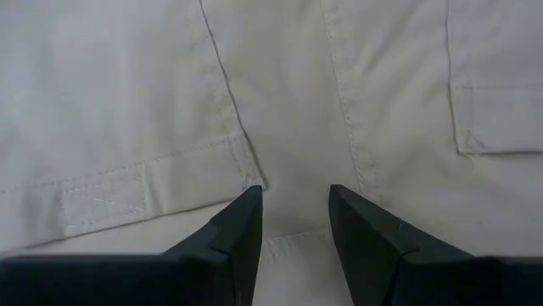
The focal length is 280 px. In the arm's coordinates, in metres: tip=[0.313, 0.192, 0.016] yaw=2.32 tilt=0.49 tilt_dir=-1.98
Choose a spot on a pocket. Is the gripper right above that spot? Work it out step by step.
Pocket: at (495, 25)
Going straight down, the gripper lands at: (302, 197)
Gap right in the picture ≈ 0.084 m
Gap up in the picture ≈ 0.076 m
Picture right, in the arm's axes = (cos(yaw), sin(yaw)) = (cos(2.32), sin(2.32)) = (-0.681, 0.732)
Picture up, in the arm's axes = (-sin(yaw), cos(yaw)) = (-0.732, -0.681)
Move = gap right × picture right + gap up × picture up = 0.084 × (-0.681, 0.732) + 0.076 × (-0.732, -0.681) = (-0.113, 0.010) m
New position = tip + move = (0.313, 0.192) + (-0.113, 0.010) = (0.200, 0.202) m
Length of the move = √((-0.113)² + 0.010²) = 0.113 m
Lined up (within 0.02 m)? 0.113 ≥ 0.02, so no
